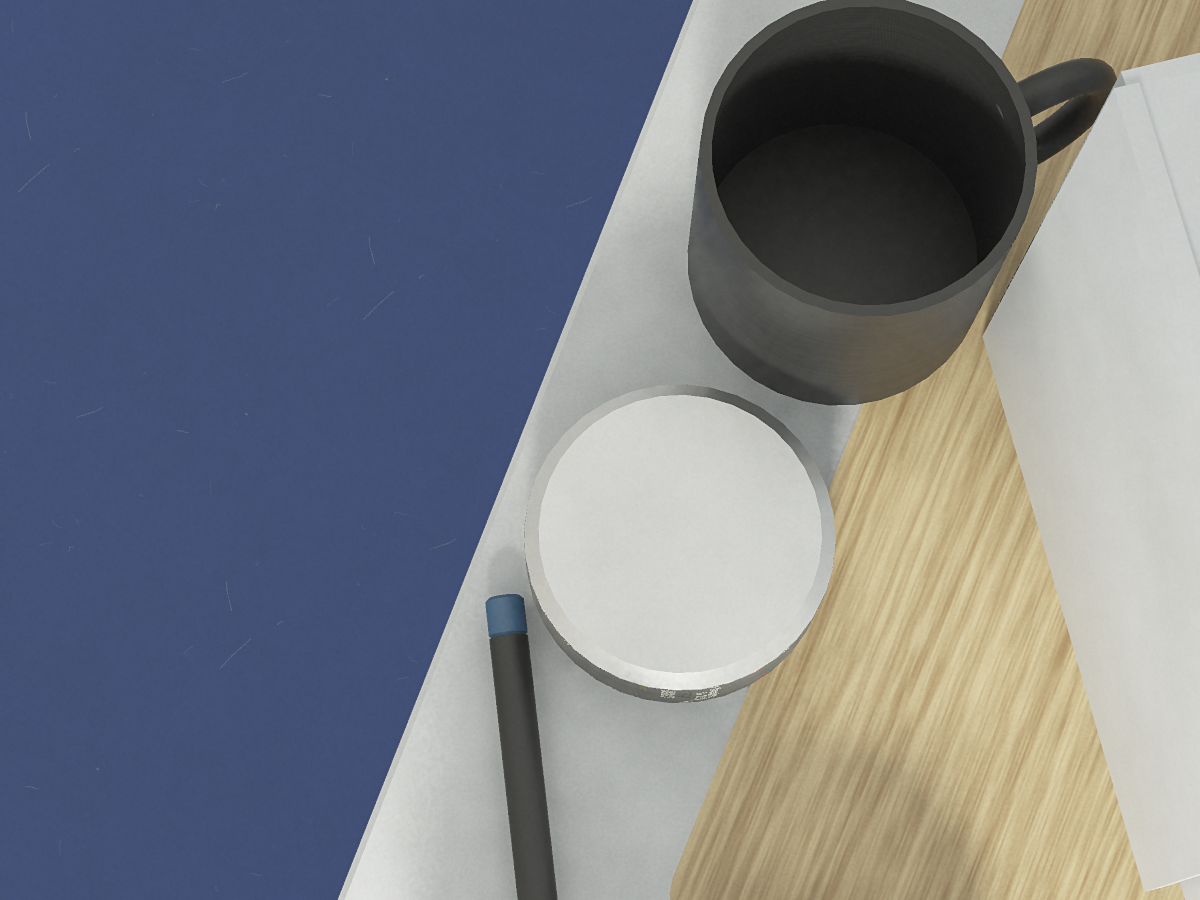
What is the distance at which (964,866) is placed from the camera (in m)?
0.755

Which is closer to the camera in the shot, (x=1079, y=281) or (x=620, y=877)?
(x=1079, y=281)

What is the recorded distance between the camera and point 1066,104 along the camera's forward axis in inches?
29.99

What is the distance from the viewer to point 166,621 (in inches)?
67.11

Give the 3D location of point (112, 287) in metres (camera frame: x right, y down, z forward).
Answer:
(-0.313, -0.104, 1.753)

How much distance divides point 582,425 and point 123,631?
1.006 meters

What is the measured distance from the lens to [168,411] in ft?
5.691

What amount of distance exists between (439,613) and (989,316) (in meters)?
0.951

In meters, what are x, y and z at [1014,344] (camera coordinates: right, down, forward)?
(0.114, -0.029, 0.749)

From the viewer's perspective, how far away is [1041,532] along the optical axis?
77.3cm

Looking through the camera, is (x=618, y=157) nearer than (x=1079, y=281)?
No

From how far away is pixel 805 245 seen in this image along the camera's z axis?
2.593ft

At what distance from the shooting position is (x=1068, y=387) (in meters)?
0.698

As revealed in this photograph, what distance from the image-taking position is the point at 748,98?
29.27 inches

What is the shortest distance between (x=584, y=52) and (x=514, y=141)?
7.7 centimetres

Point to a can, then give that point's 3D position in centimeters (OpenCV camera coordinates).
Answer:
(678, 543), at (2.1, 2.5, 73.9)

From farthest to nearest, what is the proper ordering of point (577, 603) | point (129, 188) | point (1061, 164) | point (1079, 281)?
1. point (129, 188)
2. point (1061, 164)
3. point (577, 603)
4. point (1079, 281)

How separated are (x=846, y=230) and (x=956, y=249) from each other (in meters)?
0.032
